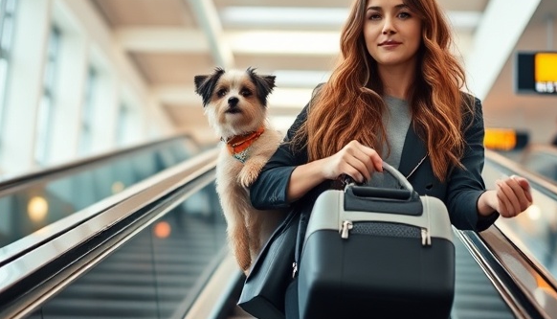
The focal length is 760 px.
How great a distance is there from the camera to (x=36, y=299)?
2.50 metres

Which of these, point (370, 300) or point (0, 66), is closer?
point (370, 300)

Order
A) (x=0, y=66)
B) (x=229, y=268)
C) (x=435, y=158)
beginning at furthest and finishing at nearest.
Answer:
(x=0, y=66) > (x=229, y=268) > (x=435, y=158)

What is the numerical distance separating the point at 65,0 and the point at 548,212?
10161 mm

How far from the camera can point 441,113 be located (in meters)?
2.13

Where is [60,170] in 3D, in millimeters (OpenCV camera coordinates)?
(-2159, 104, 7516)

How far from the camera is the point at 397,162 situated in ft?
7.06

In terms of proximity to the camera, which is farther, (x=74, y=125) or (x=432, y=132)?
(x=74, y=125)

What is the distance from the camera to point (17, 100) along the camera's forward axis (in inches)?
512

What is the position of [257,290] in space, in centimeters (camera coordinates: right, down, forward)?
(-6, 35, 204)

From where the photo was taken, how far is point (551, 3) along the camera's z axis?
9998 millimetres

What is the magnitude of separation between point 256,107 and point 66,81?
1338cm

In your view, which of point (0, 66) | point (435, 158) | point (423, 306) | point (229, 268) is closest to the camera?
point (423, 306)

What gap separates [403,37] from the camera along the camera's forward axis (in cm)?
221

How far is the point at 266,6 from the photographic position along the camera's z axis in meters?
15.8

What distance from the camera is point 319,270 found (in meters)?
1.70

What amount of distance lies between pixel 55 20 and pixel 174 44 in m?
3.29

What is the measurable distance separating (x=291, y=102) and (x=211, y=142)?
213 inches

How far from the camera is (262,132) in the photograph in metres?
3.11

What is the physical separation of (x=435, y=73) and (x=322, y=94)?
0.34 metres

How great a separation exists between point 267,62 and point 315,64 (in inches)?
49.2

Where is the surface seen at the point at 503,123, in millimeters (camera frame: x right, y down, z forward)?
(5406, -873, 18074)

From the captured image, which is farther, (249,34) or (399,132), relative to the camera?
(249,34)
